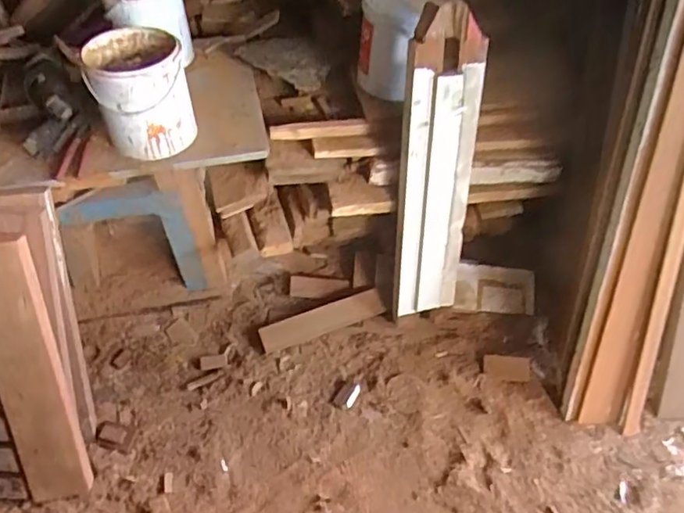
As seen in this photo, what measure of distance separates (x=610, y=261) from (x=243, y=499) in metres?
0.932

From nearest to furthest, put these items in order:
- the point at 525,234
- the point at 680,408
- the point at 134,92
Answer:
the point at 134,92 → the point at 680,408 → the point at 525,234

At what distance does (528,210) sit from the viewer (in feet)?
5.306

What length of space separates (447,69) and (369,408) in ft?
2.617

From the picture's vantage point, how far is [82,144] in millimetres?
1206

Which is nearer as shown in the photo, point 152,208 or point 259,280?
point 152,208

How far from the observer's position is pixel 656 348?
4.508ft

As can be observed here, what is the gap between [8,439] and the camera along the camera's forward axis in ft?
4.008

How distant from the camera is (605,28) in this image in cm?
156.8

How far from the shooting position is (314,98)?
4.670 ft

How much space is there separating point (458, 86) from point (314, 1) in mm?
415

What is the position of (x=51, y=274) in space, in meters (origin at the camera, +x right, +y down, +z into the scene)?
(-0.554, 0.035, 1.167)

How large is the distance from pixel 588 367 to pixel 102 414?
1125 millimetres

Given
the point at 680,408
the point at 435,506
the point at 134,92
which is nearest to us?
the point at 134,92

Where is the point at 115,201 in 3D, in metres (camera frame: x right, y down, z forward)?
(-0.496, -0.121, 1.337)

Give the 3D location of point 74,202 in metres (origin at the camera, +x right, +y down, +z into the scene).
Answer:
(-0.573, -0.115, 1.309)

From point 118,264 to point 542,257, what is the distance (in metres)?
1.157

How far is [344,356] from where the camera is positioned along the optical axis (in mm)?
1550

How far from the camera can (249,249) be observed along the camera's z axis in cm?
142.9

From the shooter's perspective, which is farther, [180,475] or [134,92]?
[180,475]

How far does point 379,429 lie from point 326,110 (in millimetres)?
761

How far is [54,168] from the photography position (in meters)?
1.195

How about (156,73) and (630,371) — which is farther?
(630,371)
